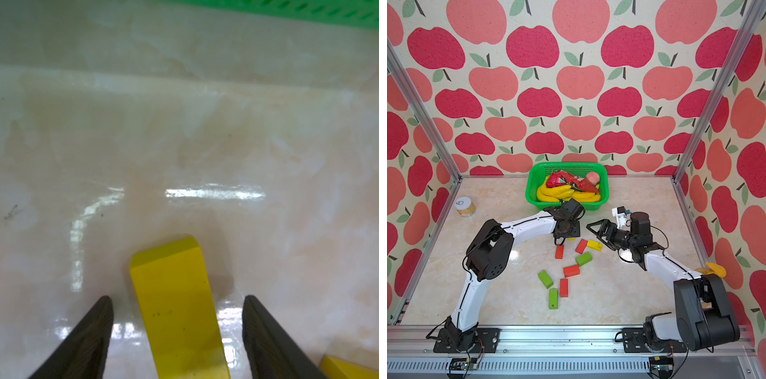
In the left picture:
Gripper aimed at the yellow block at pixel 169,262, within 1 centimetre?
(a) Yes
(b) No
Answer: (b) No
